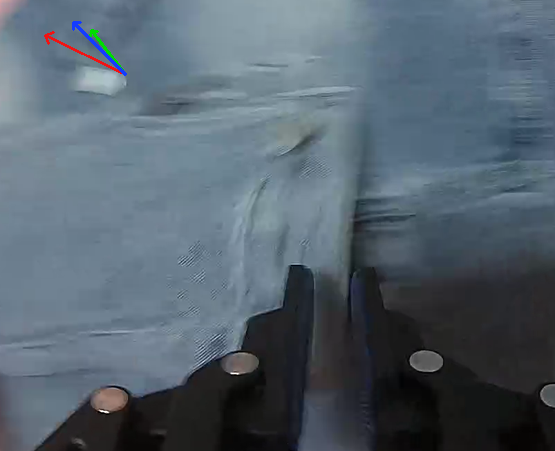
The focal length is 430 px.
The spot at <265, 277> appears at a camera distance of 19.9 centimeters.
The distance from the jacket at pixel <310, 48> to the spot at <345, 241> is 9.3 centimeters.
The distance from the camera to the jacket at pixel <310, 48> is 18.9 centimeters.
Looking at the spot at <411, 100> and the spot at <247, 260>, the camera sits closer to the spot at <411, 100>.
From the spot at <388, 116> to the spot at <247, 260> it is 9.4 centimeters.
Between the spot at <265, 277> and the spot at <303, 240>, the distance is 2.6 centimeters.
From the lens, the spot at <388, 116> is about 18.2 centimeters away.
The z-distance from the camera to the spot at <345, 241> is 18.7 centimeters.
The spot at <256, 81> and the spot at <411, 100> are 7.5 centimeters apart.
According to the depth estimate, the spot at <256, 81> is 19.9 centimeters from the camera.
